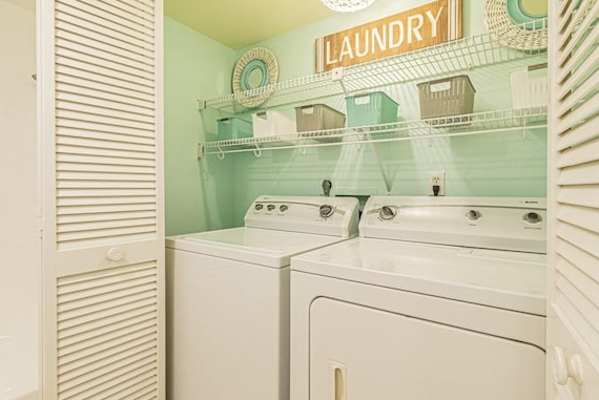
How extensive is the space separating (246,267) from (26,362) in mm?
1614

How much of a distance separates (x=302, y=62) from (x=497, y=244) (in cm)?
170

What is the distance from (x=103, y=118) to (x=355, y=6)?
48.8 inches

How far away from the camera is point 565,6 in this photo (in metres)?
0.59

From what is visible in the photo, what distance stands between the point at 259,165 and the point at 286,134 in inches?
23.5

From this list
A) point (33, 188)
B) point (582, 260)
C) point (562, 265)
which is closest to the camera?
point (582, 260)

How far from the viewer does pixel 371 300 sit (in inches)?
39.8

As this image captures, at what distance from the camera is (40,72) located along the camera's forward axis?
1212mm

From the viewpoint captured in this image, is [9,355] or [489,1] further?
[9,355]

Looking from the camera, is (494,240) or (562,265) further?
(494,240)

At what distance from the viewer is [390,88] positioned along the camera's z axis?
6.14 ft

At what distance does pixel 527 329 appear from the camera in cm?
77

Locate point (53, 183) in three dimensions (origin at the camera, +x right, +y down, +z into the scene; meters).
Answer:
(-0.94, -0.06, 1.25)

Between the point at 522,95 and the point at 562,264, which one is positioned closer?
the point at 562,264

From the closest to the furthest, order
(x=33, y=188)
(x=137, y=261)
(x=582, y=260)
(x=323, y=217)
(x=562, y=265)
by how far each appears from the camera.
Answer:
(x=582, y=260), (x=562, y=265), (x=137, y=261), (x=323, y=217), (x=33, y=188)

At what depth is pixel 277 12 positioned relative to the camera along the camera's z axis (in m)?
2.05

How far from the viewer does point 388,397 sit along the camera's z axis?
3.20ft

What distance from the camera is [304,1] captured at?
1927 mm

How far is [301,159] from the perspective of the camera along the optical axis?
2.24 meters

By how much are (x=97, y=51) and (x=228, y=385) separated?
4.99 ft

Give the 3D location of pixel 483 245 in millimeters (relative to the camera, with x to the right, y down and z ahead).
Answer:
(776, 189, 1293)

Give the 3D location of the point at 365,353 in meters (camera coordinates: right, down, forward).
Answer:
(0.21, 0.50, 1.02)

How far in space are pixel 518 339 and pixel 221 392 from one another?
121cm
